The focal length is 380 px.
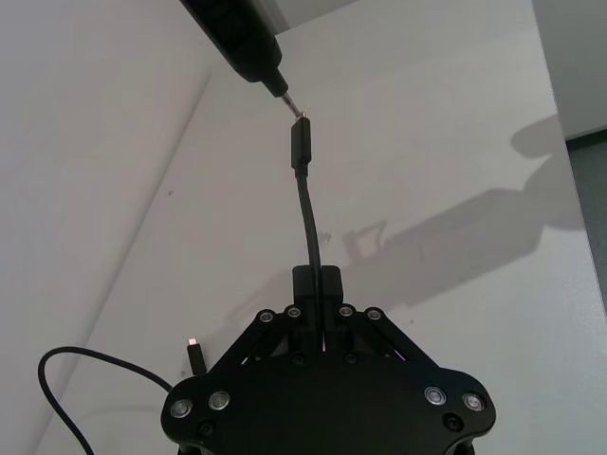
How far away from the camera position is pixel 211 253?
405mm

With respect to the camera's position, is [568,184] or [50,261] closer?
[568,184]

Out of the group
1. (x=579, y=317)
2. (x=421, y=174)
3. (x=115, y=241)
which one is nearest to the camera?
(x=579, y=317)

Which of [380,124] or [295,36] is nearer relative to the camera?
[380,124]

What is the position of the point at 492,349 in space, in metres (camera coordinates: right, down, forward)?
(0.122, 0.083, 0.241)

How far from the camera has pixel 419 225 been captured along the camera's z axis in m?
0.328

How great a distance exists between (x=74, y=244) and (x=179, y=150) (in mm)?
207

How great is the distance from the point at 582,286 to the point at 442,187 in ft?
0.455

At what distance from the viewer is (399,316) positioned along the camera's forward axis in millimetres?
278

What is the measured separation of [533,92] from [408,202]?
19.4 cm

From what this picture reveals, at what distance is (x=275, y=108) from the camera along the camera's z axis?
1.876ft

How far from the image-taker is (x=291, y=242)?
37.2 cm

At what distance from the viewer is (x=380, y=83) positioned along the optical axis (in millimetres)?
511

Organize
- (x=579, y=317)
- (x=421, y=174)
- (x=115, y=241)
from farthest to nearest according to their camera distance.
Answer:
(x=115, y=241) > (x=421, y=174) > (x=579, y=317)

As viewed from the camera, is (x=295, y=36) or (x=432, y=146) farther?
(x=295, y=36)

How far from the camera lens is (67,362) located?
403 millimetres

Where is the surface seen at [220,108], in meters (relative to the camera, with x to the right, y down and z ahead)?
(-0.145, -0.195, 0.641)

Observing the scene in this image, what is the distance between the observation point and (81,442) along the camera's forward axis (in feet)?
1.042

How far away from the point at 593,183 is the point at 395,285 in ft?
3.636

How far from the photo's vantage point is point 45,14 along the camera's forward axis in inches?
19.02

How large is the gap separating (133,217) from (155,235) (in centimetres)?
13.0

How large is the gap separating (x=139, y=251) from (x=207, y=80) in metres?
0.460

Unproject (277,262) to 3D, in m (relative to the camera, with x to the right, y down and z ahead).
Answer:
(-0.027, 0.039, 0.361)
